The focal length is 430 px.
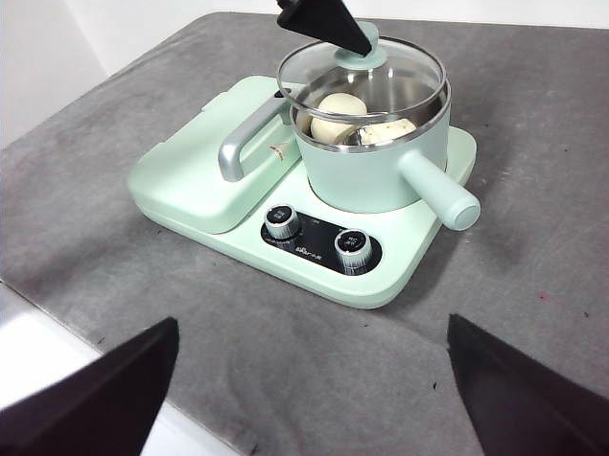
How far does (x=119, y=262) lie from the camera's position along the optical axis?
1.800 ft

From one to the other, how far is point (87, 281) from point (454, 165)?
453mm

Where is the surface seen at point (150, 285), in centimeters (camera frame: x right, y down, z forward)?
(-18.1, 6.7, 51.2)

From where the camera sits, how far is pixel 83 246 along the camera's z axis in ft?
1.923

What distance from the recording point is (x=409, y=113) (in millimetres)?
369

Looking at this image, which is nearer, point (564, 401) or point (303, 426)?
point (564, 401)

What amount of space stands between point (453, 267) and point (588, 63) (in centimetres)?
42.1

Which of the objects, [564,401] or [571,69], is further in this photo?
[571,69]

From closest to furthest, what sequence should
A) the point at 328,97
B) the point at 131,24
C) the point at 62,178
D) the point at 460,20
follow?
the point at 328,97, the point at 62,178, the point at 460,20, the point at 131,24

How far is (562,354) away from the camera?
35.7cm

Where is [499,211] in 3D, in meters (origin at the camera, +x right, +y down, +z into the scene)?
(0.214, -0.018, 0.473)

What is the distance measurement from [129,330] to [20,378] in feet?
0.393

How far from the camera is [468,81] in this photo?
25.72 inches

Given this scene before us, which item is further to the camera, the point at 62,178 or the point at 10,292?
the point at 62,178

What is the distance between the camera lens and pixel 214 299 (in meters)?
0.476

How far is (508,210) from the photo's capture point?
0.471 meters

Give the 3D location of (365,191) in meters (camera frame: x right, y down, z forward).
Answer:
(0.059, -0.036, 0.416)

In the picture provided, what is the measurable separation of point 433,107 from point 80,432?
0.386m

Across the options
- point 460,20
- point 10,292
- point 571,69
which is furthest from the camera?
point 460,20

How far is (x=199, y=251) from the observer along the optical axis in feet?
1.743

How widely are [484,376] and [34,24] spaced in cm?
165.7

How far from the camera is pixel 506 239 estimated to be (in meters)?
0.447

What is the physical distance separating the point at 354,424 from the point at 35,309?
1.324 feet
